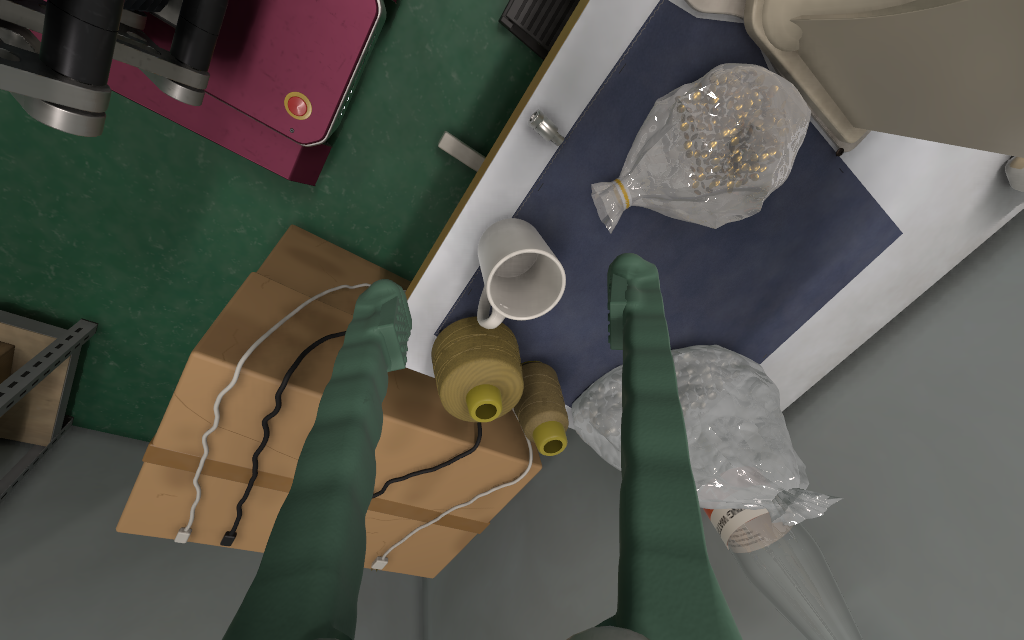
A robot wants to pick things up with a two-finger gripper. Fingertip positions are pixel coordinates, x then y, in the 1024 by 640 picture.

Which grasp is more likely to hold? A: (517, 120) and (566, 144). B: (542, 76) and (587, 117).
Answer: A

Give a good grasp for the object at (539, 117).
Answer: [[533, 144], [557, 111]]

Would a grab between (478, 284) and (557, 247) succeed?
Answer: Yes

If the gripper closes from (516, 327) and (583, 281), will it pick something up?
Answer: No

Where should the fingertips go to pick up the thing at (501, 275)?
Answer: [[481, 290], [560, 253]]

